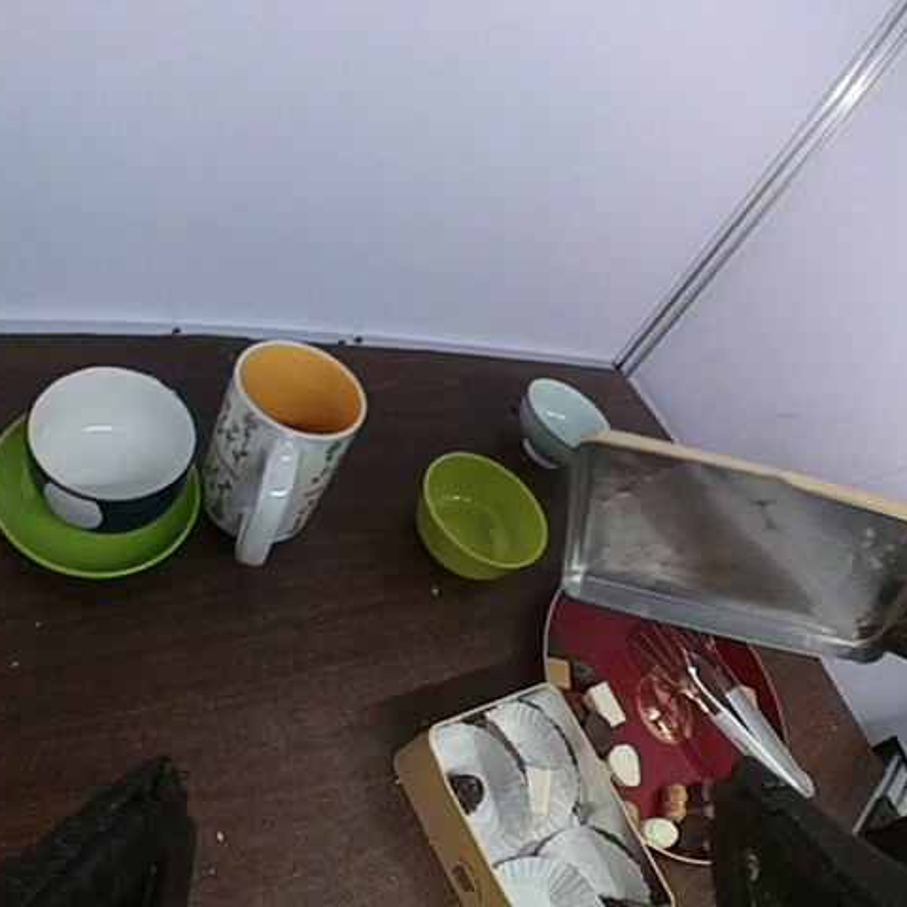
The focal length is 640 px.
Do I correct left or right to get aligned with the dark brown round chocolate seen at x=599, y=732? right
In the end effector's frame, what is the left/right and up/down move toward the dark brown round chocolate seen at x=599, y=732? Right by 11.4 centimeters; down by 27.7 centimeters
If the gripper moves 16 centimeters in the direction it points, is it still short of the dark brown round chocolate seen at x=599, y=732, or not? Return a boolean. True
